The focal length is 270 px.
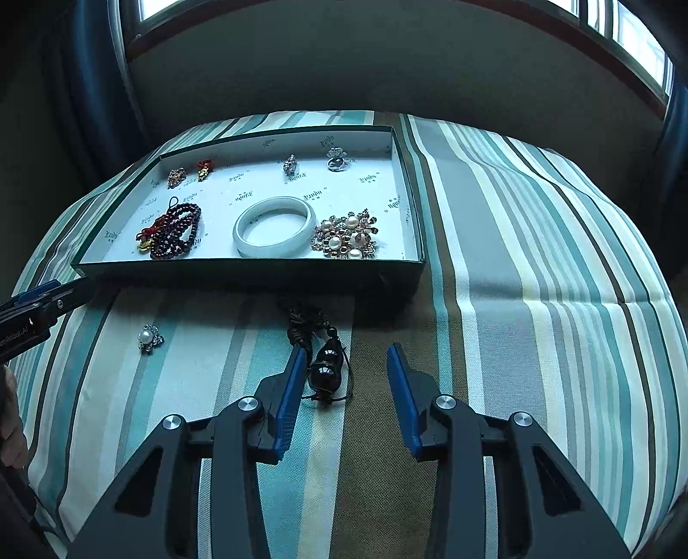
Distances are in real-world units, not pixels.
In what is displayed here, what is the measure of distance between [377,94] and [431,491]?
802 mm

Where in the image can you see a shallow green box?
(413, 193)

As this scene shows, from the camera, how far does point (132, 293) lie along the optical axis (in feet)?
0.58

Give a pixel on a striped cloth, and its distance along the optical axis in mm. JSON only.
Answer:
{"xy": [537, 258], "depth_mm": 185}

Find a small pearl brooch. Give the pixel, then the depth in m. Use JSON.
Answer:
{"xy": [150, 339], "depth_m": 0.148}

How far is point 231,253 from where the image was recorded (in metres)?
0.20

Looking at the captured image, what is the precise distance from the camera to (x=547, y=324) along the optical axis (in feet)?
0.48

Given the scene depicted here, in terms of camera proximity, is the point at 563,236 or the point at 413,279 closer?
the point at 413,279

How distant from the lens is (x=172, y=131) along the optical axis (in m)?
0.68

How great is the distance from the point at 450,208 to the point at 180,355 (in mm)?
251

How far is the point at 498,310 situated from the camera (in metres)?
0.16

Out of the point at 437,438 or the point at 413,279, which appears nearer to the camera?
the point at 437,438

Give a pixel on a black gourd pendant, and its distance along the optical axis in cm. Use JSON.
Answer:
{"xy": [327, 365], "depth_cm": 13.1}

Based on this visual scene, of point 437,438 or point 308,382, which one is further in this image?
point 308,382

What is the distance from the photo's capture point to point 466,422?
0.07 metres

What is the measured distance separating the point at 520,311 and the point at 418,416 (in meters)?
0.13

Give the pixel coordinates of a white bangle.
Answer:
(275, 232)

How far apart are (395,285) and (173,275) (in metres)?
0.15

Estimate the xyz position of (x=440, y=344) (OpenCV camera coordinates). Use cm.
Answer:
(5.6, 3.3, 14.7)

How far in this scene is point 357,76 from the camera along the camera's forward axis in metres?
0.55

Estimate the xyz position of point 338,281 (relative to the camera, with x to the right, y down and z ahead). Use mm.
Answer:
(-4, -4, 155)

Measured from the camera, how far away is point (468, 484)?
0.04 meters
